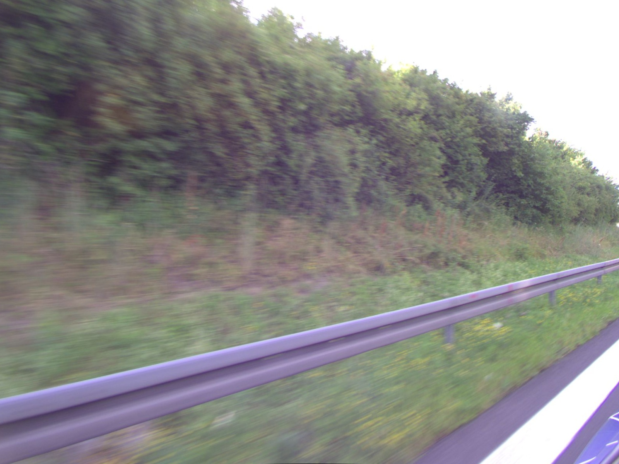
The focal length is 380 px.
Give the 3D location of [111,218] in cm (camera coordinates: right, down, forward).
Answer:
(-283, -19, 554)

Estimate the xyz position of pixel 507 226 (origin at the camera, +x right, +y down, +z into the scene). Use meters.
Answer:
(8.49, -0.21, 16.34)

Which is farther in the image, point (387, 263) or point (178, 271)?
point (387, 263)

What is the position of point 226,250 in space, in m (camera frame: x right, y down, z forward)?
(-1.38, 0.29, 6.42)

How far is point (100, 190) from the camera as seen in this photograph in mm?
6486

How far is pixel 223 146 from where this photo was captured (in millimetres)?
7715

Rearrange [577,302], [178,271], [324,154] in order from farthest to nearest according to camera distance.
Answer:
1. [324,154]
2. [577,302]
3. [178,271]

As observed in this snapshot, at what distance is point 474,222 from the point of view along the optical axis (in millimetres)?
14421

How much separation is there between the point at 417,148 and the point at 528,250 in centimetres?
549

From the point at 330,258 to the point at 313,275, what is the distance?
82 centimetres

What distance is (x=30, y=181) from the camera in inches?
232

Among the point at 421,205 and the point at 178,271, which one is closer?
the point at 178,271

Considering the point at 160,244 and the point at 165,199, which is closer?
the point at 160,244

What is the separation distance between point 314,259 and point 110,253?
3512mm

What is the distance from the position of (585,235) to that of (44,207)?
27250 millimetres

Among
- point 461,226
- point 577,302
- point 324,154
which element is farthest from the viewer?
point 461,226

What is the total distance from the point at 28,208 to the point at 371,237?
6.94m

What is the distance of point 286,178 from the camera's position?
876cm

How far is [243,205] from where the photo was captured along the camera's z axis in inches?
296

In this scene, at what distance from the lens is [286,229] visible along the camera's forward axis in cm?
805

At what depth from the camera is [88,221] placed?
5.61 metres

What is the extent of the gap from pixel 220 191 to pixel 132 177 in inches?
75.3

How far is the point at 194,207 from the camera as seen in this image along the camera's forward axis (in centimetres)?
698
